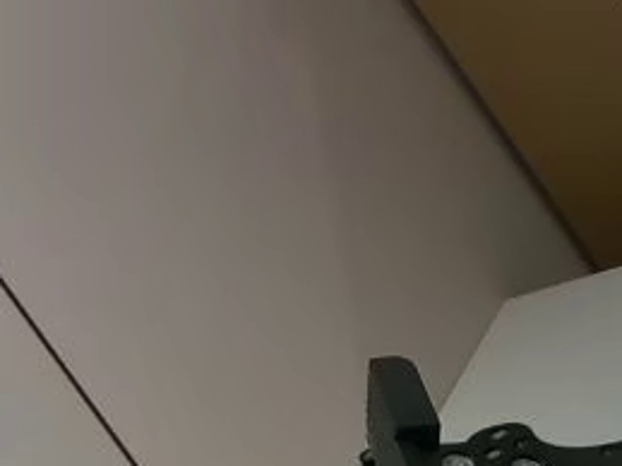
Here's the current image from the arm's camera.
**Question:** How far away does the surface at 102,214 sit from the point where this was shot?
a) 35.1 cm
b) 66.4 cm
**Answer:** b

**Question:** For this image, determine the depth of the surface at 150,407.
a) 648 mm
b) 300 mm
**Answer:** a

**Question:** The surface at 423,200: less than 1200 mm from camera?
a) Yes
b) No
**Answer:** a

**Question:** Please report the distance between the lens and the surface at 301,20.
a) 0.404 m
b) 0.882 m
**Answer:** b

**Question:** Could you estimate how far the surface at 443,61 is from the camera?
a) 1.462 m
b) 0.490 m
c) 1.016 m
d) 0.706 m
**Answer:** c

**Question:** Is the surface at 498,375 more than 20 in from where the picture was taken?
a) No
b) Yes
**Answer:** b

